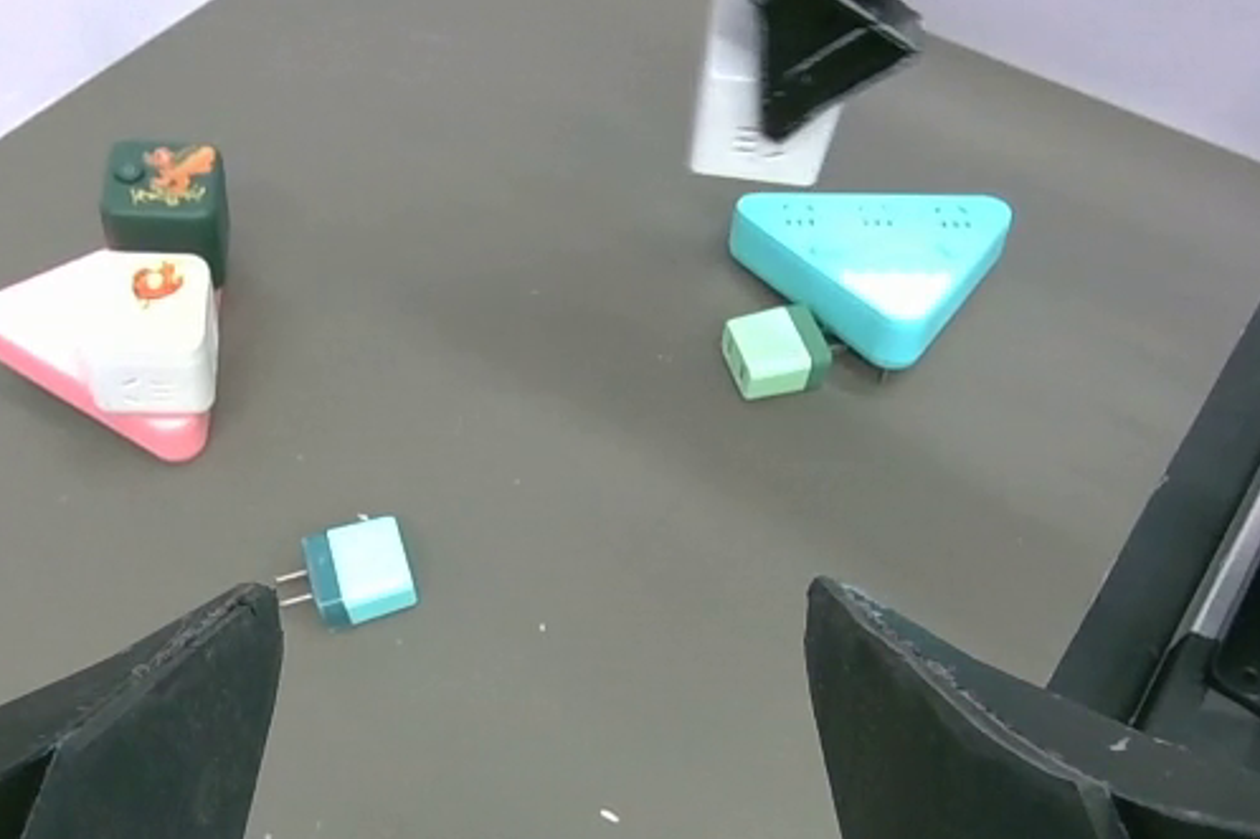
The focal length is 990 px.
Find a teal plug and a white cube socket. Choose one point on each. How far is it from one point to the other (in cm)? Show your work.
Teal plug: at (358, 571), depth ≈ 44.9 cm
White cube socket: at (150, 343), depth ≈ 44.7 cm
Offset in the image plane ≈ 14.0 cm
Depth offset = 44.9 − 44.7 = 0.2 cm
Distance = √(offset in the image plane² + depth offset²) = √(14.0² + 0.2²) = 14.0 cm
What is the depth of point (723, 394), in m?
0.525
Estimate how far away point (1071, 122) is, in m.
0.626
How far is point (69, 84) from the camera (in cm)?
68.3
